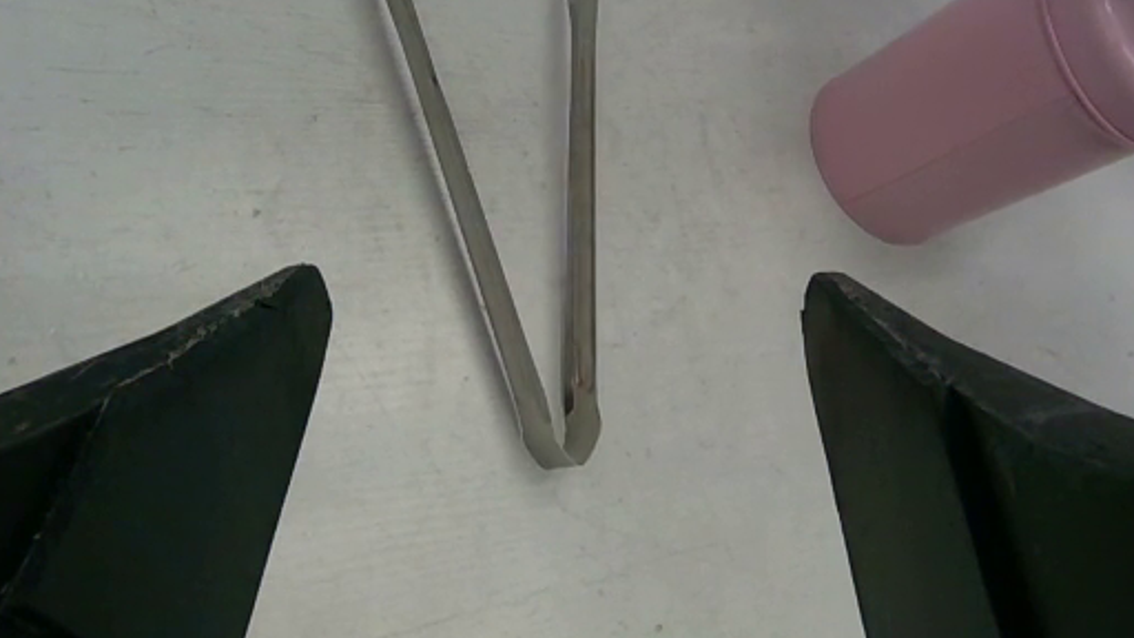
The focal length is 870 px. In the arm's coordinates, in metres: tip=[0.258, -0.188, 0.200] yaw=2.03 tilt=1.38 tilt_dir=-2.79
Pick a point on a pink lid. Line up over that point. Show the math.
Pink lid: pixel (1119, 45)
Where the gripper would land: (303, 452)
Error right in the image ≈ 0.250 m
Error up in the image ≈ 0.153 m
Image right, in the arm's axes = (cos(yaw), sin(yaw)) = (cos(2.03), sin(2.03)) = (-0.443, 0.896)
Image up, in the arm's axes = (-sin(yaw), cos(yaw)) = (-0.896, -0.443)
Move = error right × image right + error up × image up = 0.250 × (-0.443, 0.896) + 0.153 × (-0.896, -0.443) = (-0.248, 0.156) m
Target = tip + move = (0.258, -0.188) + (-0.248, 0.156) = (0.010, -0.032) m
Length of the move = √((-0.248)² + 0.156²) = 0.293 m
Lined up before moving (within 0.02 m)? 0.293 ≥ 0.02, so no
